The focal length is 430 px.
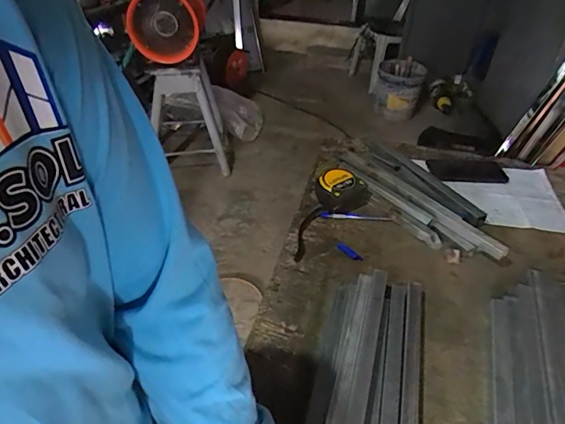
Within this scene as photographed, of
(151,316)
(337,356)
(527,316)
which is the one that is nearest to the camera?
(151,316)

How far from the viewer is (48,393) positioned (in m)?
0.235

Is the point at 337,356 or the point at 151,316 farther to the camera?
the point at 337,356

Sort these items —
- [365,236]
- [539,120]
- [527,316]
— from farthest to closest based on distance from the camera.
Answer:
[539,120] → [365,236] → [527,316]

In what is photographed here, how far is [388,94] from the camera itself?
2558 millimetres

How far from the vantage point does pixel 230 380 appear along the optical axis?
0.367 meters

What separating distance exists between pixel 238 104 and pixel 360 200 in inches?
73.33

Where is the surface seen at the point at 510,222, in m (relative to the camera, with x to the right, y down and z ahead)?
(0.452, 0.020, 0.860)

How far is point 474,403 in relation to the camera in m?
0.540

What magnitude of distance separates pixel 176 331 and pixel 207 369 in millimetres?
42

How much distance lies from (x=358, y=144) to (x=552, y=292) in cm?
51.1

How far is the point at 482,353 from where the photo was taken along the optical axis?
602mm

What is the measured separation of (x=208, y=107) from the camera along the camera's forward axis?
2.135 metres

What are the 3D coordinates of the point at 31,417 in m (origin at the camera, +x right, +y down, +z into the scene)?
(-0.132, 0.108, 0.228)

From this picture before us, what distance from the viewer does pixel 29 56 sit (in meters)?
0.208

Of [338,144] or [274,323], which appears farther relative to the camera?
[338,144]

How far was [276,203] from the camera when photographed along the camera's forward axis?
6.668 feet

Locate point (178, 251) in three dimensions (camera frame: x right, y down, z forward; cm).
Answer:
(-7.8, 3.0, 32.8)

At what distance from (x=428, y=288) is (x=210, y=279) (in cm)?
45.1

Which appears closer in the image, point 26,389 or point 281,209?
point 26,389

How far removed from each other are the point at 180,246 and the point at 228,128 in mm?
2219

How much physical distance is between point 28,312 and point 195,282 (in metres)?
0.143

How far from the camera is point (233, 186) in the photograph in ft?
7.402
